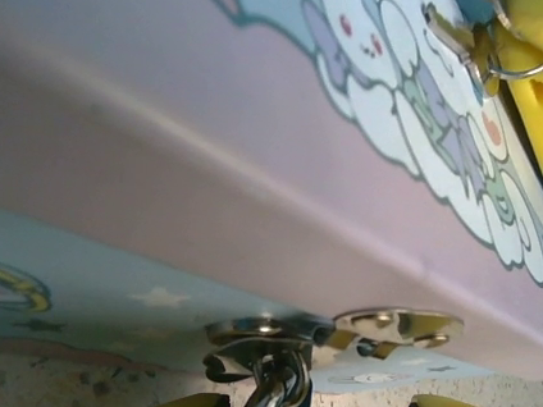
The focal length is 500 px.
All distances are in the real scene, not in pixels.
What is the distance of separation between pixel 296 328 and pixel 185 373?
0.181 feet

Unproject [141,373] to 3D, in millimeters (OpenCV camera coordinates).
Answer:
(-27, 35, 104)

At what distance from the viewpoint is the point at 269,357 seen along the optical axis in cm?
7.2

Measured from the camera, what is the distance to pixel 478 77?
0.304 ft

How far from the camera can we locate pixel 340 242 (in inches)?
1.67

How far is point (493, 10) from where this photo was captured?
97mm

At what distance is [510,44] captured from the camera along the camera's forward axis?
9.4 centimetres

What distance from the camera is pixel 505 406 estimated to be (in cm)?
26.3

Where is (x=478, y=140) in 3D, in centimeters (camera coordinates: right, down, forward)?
(3.4, -1.0, 8.0)

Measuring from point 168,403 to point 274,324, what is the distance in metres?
0.032

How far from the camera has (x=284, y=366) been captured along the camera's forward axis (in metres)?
0.072

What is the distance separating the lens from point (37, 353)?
0.287 ft

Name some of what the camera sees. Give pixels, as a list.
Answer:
- tin (156, 123)
